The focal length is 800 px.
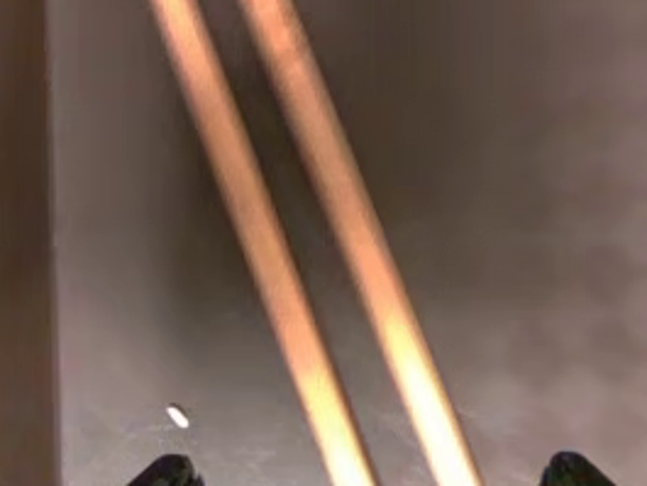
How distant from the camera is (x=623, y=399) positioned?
6.77 inches

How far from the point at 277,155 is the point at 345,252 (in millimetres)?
25

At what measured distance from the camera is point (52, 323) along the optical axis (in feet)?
0.531

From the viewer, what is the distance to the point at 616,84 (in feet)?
0.574

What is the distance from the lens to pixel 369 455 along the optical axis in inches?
6.54

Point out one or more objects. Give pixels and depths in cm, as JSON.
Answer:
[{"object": "chopsticks", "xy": [272, 247], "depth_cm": 16.6}]

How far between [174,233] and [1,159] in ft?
0.123

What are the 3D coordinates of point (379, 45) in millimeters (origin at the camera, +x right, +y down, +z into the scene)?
(12, -43, 171)

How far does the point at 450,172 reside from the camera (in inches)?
6.72

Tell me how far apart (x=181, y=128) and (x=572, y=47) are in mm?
88

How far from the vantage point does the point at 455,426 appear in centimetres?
16.8

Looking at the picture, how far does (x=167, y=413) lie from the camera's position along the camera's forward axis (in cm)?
16.3

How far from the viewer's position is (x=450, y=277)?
0.557ft

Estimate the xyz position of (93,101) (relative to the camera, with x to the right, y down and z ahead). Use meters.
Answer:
(-0.047, -0.029, 0.164)

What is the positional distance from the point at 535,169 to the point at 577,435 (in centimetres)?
5.9
